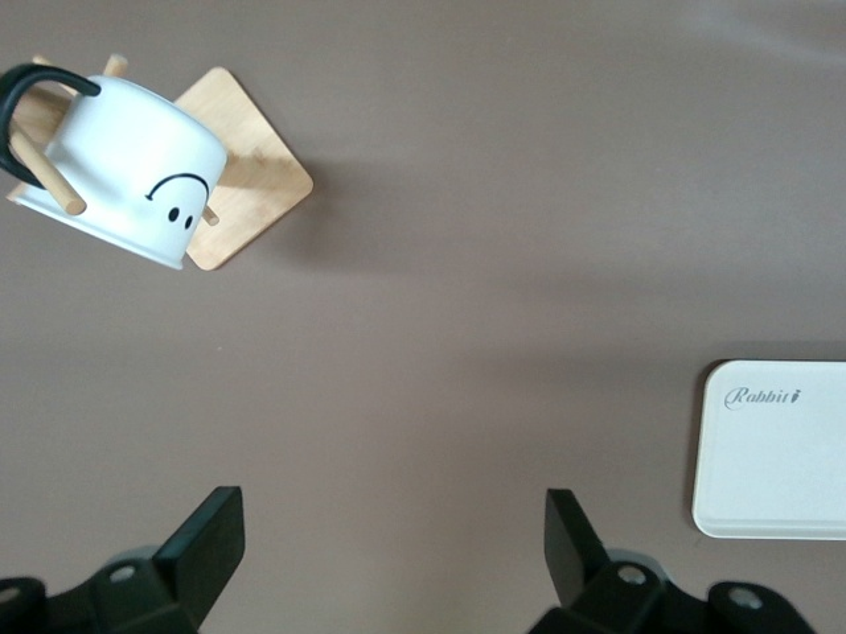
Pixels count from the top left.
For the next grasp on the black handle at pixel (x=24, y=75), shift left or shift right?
left

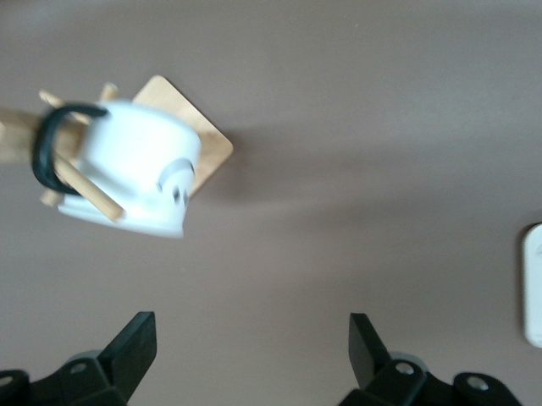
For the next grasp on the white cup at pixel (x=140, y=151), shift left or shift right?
left

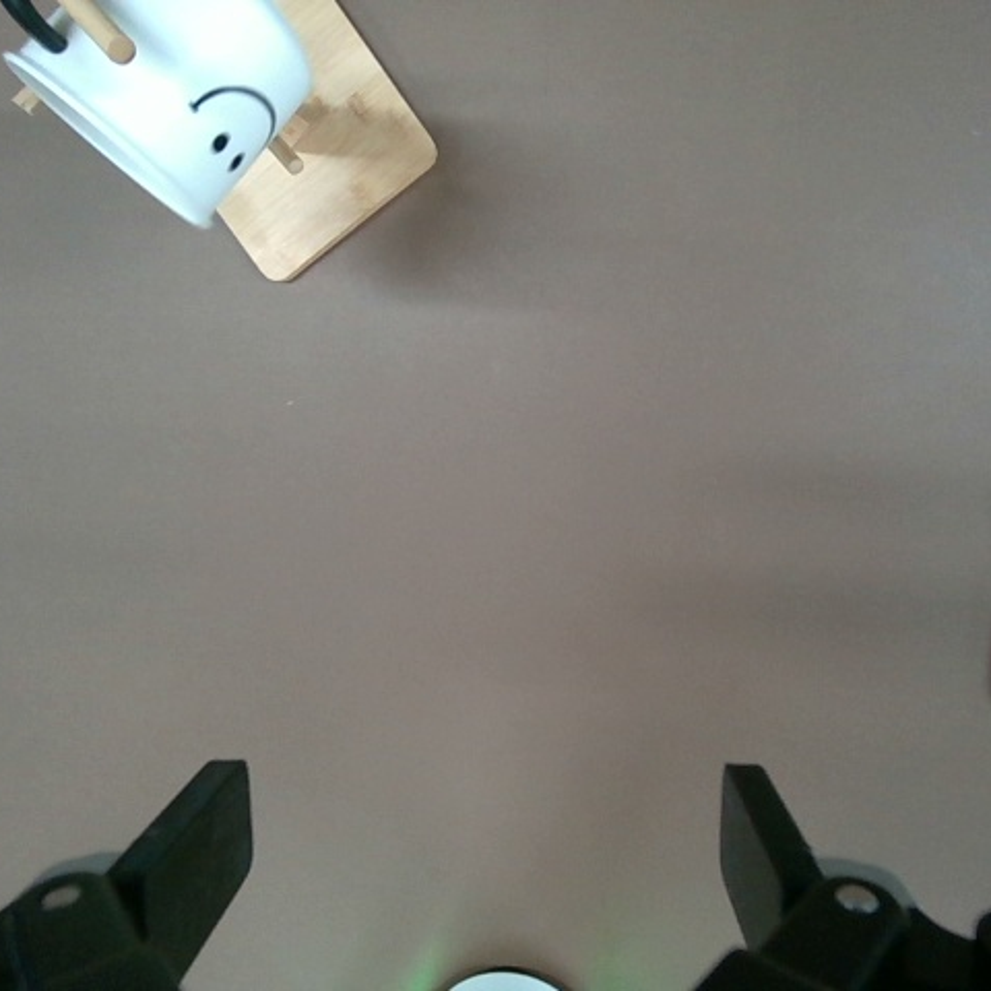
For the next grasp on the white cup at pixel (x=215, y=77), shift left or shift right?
left

